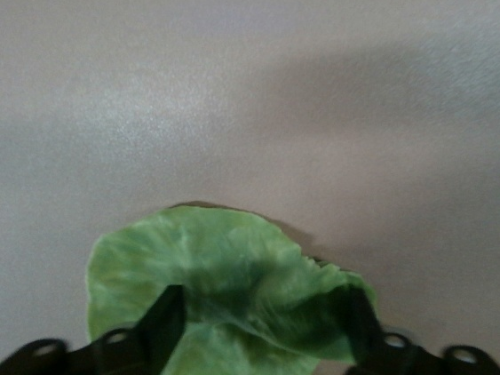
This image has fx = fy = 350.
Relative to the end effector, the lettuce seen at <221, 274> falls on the left.
